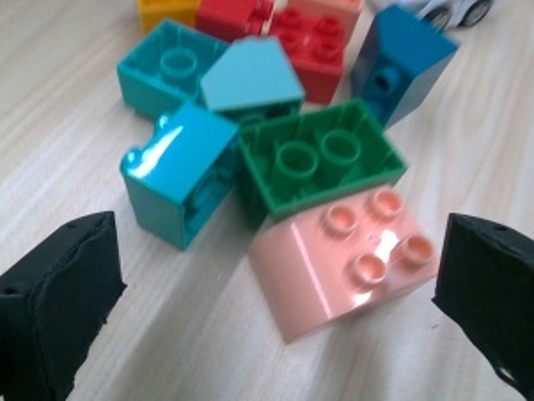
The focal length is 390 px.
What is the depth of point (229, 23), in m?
0.152
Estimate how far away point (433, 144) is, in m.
0.163
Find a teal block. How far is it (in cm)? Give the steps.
Pixel: (167, 62)
Opposite edges: (143, 112), (187, 26)
Size in the image = √((187 - 143)² + (112 - 26)²) = 97 px
Real size ≈ 3.6 cm
Distance from the camera = focal length · real size / size in the image = 390 · 3.6 / 97 = 14.5 cm
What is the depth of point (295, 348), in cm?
11.7
